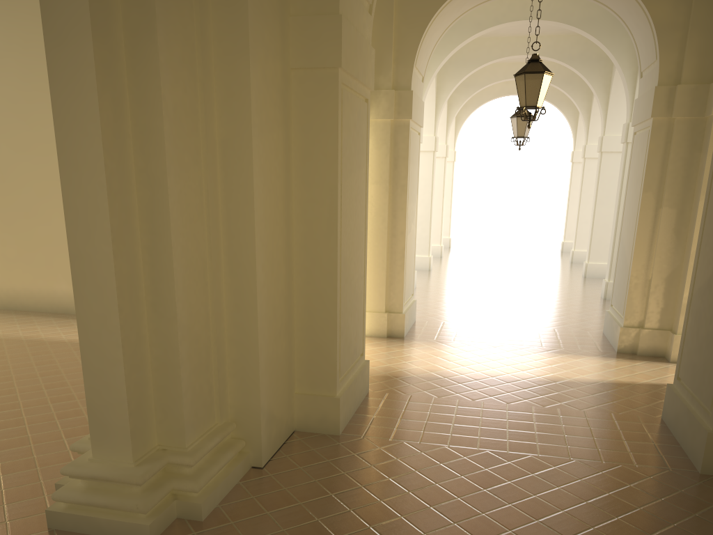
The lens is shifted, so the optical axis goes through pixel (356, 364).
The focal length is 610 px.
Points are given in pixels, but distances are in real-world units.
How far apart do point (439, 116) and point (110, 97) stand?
1576 cm

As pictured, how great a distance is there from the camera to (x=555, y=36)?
55.2 ft

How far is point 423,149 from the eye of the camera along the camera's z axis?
18.3 m

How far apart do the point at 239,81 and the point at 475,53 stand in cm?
1488

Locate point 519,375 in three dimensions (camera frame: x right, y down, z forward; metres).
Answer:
(2.31, 0.15, 8.67)

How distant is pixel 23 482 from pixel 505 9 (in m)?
13.7

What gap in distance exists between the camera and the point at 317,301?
6.18 meters

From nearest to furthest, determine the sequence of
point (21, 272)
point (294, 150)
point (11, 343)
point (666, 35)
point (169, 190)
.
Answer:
point (169, 190) < point (294, 150) < point (666, 35) < point (11, 343) < point (21, 272)

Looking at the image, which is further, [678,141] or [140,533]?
[678,141]

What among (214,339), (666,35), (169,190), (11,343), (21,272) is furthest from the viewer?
(21,272)

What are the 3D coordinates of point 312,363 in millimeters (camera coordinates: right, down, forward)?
(-463, -9, 6381)

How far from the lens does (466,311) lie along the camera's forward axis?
13.0m

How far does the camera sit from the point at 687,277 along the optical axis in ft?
29.8

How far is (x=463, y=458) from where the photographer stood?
5977 millimetres

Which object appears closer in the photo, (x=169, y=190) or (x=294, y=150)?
(x=169, y=190)

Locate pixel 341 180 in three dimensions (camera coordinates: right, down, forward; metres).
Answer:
(-0.15, -1.79, 5.94)

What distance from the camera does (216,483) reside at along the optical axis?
5068mm

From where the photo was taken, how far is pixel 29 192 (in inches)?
458

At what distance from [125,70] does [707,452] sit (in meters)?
5.81

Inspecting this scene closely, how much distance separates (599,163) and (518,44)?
4.02m

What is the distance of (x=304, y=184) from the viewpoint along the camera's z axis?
5.88 metres

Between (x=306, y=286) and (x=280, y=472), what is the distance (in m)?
1.87

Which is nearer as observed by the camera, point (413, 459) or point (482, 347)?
point (413, 459)
